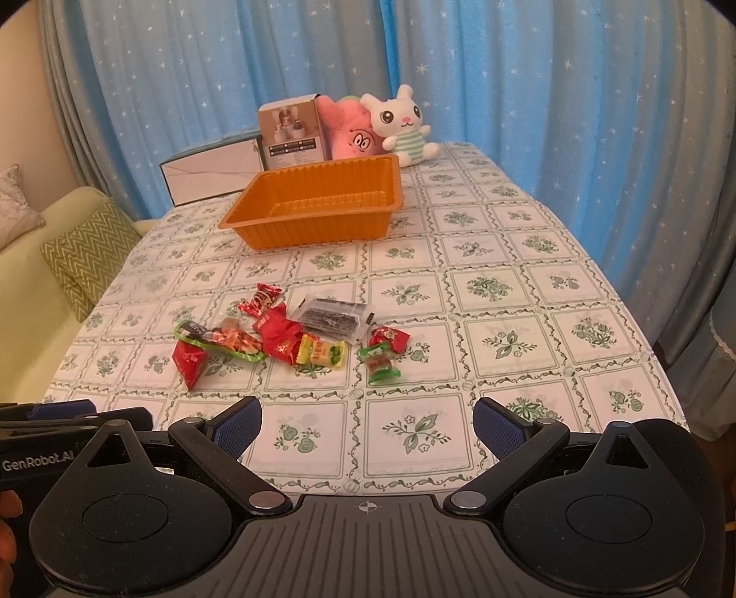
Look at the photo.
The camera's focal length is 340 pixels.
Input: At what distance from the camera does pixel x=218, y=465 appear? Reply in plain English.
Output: Its depth is about 2.6 inches.
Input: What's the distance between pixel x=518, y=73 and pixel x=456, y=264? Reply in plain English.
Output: Around 28.1 inches, point to point.
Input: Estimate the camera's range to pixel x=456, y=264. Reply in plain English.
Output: About 17.1 inches from the camera.
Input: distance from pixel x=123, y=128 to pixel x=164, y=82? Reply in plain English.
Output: My estimate is 13.3 inches.
